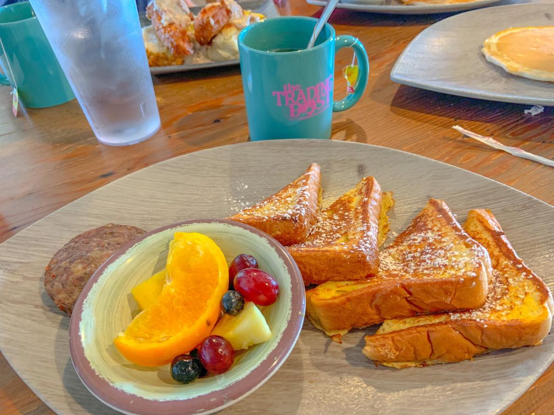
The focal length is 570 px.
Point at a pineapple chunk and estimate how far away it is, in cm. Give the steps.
Position in the image: (243, 327)
Opposite edges: (211, 332), (267, 325)
Size in pixels = sqrt((267 - 211)^2 + (332 - 325)^2) = 56 px
Actual size: about 2.7 cm
Distance from the camera = focal length * actual size / size in pixels = 570 * 2.7 / 56 = 27.5 cm
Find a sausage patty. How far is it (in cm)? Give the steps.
Position in the image: (83, 261)
Opposite edges: (49, 294), (126, 225)
Size in pixels = sqrt((126 - 49)^2 + (294 - 225)^2) = 103 px
Actual size: about 6.0 cm
Distance from the camera = focal length * actual size / size in pixels = 570 * 6.0 / 103 = 33.2 cm
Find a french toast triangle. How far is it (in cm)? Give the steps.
Position in the image: (409, 277)
Opposite edges: (312, 320), (480, 245)
Size in pixels = sqrt((480 - 312)^2 + (320 - 245)^2) = 184 px
Actual size: about 9.9 cm
Distance from the camera = focal length * actual size / size in pixels = 570 * 9.9 / 184 = 30.7 cm
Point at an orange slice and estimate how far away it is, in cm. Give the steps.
Position in the image: (179, 304)
Opposite edges: (142, 365), (214, 242)
Size in pixels = sqrt((214 - 142)^2 + (365 - 242)^2) = 143 px
Actual size: about 6.9 cm
Distance from the camera = focal length * actual size / size in pixels = 570 * 6.9 / 143 = 27.5 cm
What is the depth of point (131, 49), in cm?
43.2
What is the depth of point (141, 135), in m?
0.481
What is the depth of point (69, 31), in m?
0.393
